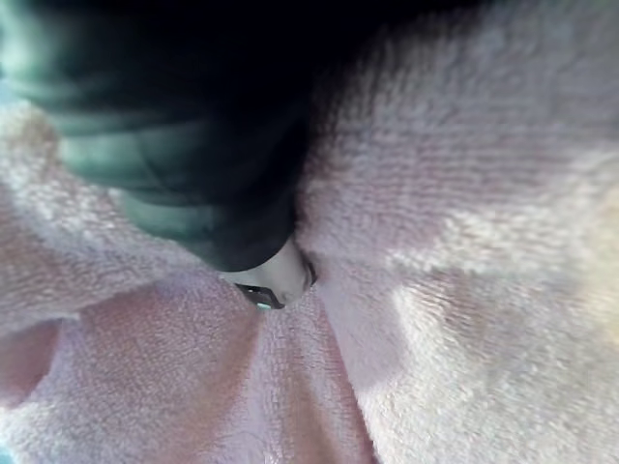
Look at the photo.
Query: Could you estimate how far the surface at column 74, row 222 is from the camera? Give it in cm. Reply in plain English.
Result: The depth of the surface at column 74, row 222 is 8.6 centimetres.
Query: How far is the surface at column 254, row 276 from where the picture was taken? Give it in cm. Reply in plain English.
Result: The surface at column 254, row 276 sits 8.5 centimetres from the camera.
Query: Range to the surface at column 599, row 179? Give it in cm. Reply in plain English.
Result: The distance between the camera and the surface at column 599, row 179 comes out to 6.3 centimetres.
